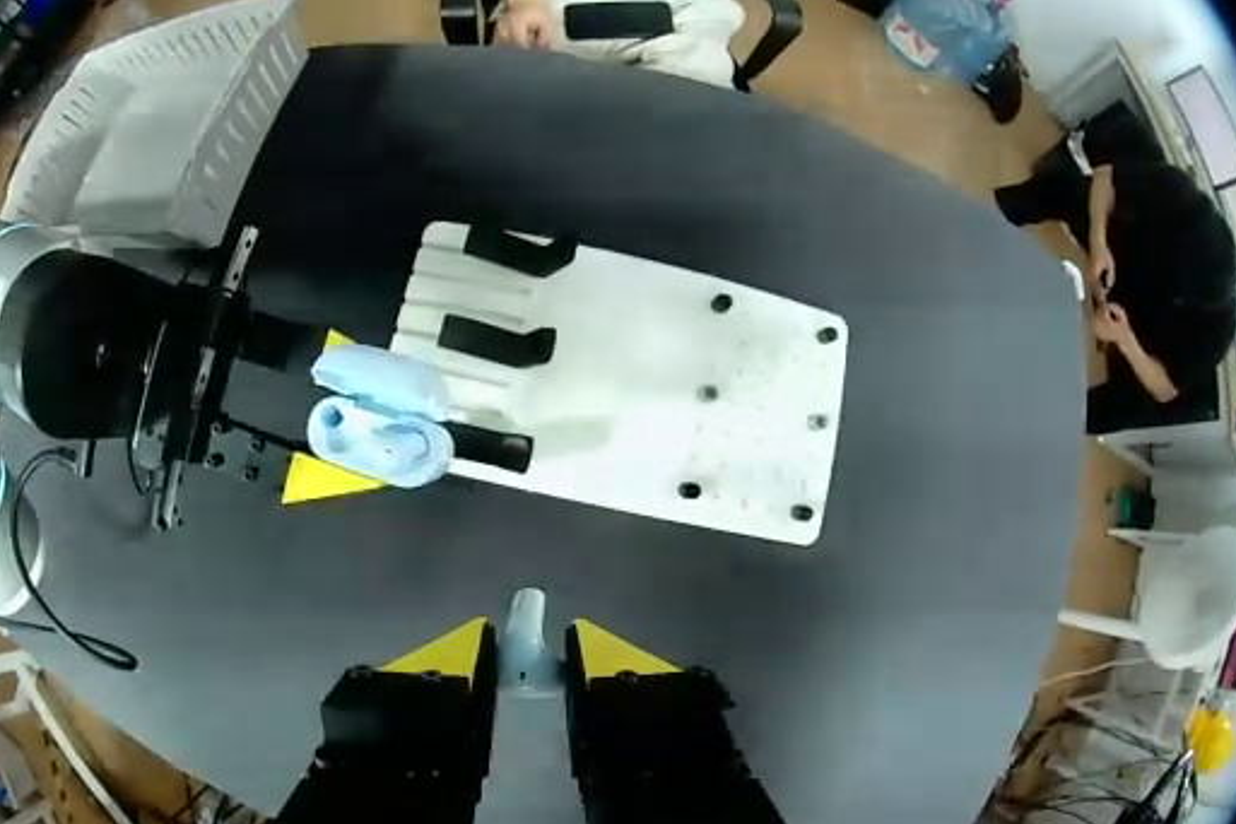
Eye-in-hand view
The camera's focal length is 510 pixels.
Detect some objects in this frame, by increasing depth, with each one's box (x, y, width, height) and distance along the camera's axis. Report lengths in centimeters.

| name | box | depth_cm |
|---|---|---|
| yellow object | [282, 330, 103, 176] | 17.0 |
| white plastic board | [390, 224, 458, 321] | 30.8 |

